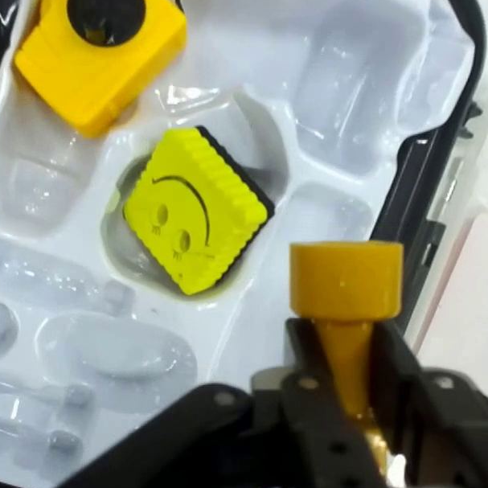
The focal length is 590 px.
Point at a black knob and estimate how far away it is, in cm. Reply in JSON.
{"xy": [117, 26], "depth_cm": 22.3}
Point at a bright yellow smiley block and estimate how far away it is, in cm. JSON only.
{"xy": [199, 207], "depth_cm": 22.6}
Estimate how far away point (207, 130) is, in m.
0.252
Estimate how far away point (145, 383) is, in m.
0.259
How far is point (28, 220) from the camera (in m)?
0.236
